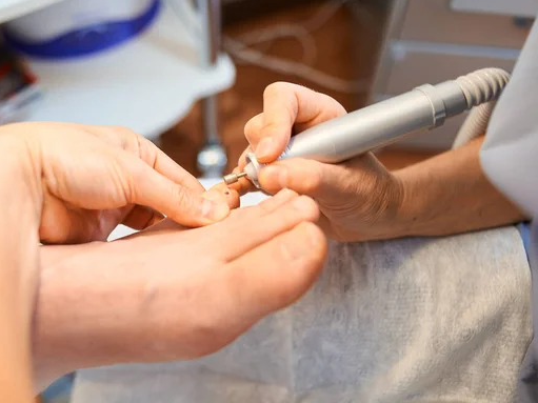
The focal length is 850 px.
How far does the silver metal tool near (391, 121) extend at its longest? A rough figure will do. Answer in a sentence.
Judging from the image, the silver metal tool near (391, 121) is about 0.18 m long.
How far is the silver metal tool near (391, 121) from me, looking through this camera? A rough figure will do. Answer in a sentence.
The silver metal tool near (391, 121) is at a depth of 0.53 m.
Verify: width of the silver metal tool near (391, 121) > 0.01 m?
Yes
